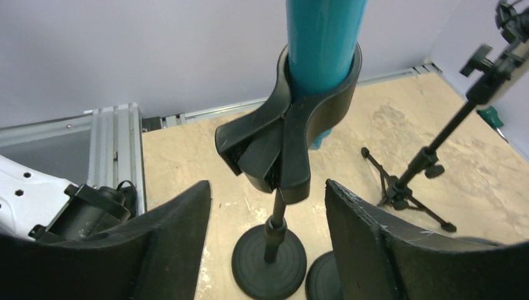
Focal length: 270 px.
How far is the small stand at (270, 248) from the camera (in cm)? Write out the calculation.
Real size ≈ 10.3 cm
Opposite edges: (232, 264), (297, 237)
Size in the image = √((297 − 232)² + (264 − 237)²) = 70 px
Distance from the camera = focal length × real size / size in the image = 270 × 10.3 / 70 = 39.7 cm
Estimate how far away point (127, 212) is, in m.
0.328
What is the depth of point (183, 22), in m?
0.463
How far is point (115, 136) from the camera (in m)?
0.521
